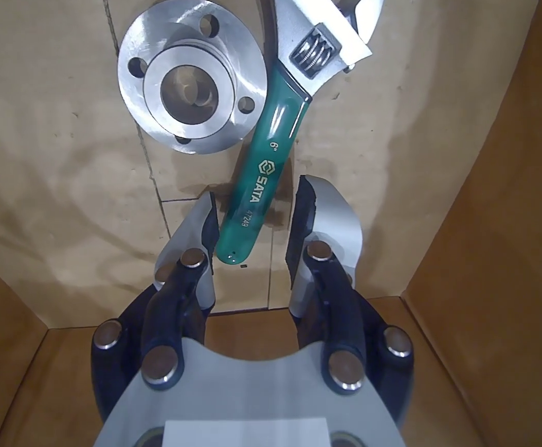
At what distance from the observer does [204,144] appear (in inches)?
3.75

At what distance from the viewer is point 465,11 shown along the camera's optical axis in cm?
8.3

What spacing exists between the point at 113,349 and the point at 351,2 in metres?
0.128

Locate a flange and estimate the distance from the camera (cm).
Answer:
(160, 38), 7.1 cm

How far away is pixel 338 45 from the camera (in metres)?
0.077

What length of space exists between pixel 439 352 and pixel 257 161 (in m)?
0.182

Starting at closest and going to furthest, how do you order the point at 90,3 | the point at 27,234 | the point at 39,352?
the point at 90,3 → the point at 27,234 → the point at 39,352

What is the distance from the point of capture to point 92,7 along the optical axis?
2.68 inches

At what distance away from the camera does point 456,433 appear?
14.3 centimetres

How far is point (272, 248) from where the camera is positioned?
15.6 centimetres

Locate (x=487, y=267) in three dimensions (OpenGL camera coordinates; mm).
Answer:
(119, -24, -135)

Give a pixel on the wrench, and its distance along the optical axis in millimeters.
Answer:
[278,126], 95 millimeters

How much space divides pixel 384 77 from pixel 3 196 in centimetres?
18.9

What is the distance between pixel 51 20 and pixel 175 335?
0.363 feet

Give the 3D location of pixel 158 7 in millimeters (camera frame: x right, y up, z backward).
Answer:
(-35, 67, -66)

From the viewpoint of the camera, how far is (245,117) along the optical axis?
9.1 centimetres

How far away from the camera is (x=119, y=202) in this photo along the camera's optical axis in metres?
0.120

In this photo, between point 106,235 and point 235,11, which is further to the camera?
point 106,235

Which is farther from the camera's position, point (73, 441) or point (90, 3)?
point (73, 441)
